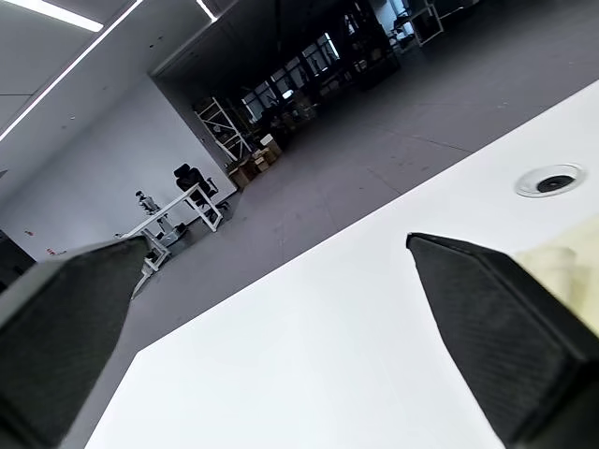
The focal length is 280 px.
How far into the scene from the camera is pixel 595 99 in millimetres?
395

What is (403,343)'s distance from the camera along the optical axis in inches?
10.78

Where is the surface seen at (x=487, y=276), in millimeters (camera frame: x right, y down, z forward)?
(41, 9, 61)

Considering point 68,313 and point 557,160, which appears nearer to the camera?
point 68,313

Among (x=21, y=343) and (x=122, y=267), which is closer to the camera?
(x=21, y=343)

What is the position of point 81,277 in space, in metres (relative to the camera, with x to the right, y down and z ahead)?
(-0.048, 0.009, 0.063)

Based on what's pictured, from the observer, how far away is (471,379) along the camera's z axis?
0.068m

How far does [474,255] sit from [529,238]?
11.47 inches

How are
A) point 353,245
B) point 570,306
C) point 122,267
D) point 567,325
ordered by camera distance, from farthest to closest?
point 353,245 > point 570,306 > point 122,267 > point 567,325

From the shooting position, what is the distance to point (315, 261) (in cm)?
52.7

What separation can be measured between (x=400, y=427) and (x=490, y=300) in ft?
0.685

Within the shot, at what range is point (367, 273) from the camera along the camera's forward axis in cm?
40.0

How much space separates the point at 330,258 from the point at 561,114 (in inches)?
16.20

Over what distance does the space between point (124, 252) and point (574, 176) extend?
43.9 cm

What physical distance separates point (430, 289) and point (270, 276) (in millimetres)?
529

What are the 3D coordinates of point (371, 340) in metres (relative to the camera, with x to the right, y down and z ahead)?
(0.078, 0.110, 0.303)

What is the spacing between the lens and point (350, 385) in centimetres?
27.2

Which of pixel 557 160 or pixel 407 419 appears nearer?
pixel 407 419

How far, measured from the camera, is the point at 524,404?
0.169 ft

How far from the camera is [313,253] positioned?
1.864 ft

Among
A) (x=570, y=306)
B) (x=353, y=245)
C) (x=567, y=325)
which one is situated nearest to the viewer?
(x=567, y=325)

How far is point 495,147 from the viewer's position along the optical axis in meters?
0.465
